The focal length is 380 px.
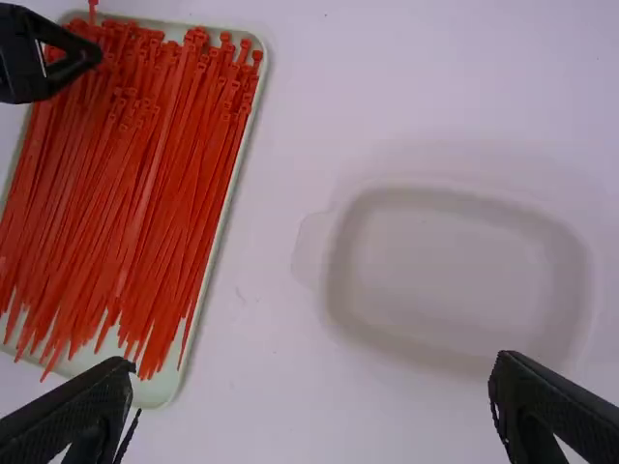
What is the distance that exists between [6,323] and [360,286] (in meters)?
0.384

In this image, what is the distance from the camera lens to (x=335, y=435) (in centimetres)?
32.3

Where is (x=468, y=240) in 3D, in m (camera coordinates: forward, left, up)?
(0.313, -0.130, -0.003)

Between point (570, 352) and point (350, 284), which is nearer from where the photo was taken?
point (570, 352)

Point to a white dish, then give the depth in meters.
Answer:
(334, 260), 0.308 meters

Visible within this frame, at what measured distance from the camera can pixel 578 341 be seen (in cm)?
25.9

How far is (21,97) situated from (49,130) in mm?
144

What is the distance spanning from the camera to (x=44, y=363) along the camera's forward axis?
0.390m

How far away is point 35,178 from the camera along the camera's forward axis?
0.408 metres

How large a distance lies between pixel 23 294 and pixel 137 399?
17.5 centimetres

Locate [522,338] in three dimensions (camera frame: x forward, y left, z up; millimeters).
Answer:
(296, -167, -80)

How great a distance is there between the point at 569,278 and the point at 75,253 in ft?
1.464

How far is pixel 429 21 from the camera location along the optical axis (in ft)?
1.121

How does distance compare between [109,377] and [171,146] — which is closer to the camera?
[109,377]

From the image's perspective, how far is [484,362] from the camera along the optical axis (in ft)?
0.988

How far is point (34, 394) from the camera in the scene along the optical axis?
391 mm

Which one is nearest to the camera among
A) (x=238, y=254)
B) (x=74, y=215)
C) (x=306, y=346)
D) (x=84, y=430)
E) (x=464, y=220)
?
(x=84, y=430)

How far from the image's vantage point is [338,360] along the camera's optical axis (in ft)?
1.077
